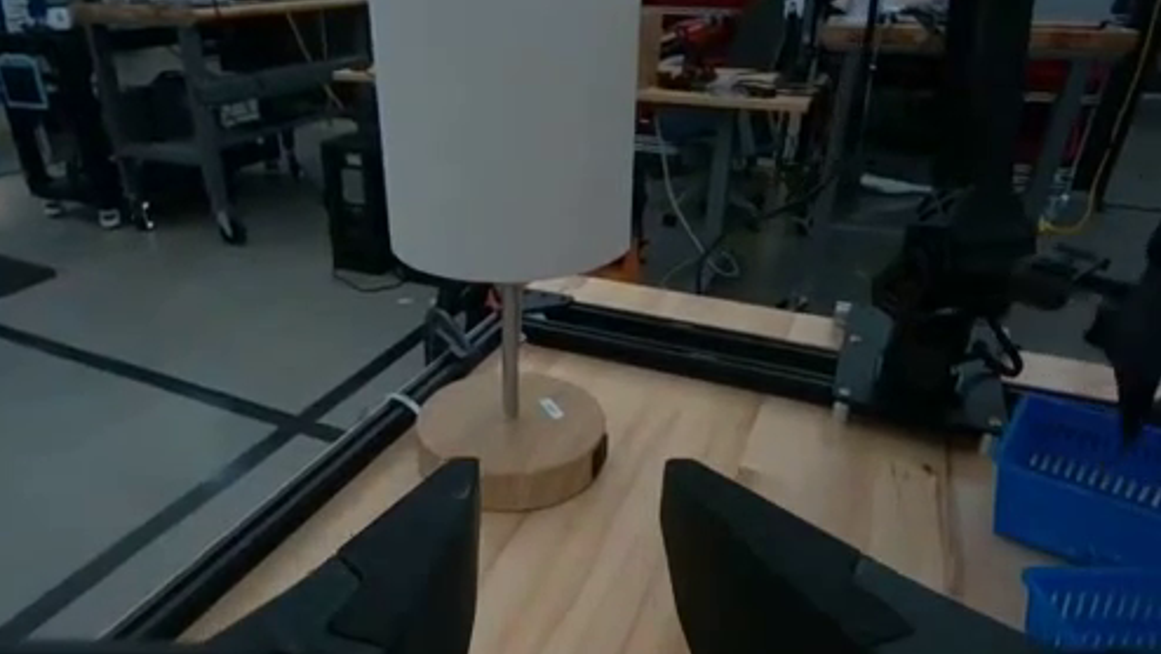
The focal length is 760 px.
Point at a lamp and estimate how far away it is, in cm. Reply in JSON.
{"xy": [506, 12], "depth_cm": 38.2}
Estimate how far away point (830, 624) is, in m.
0.063
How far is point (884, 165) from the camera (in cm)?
333.1
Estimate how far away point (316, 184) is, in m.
4.357
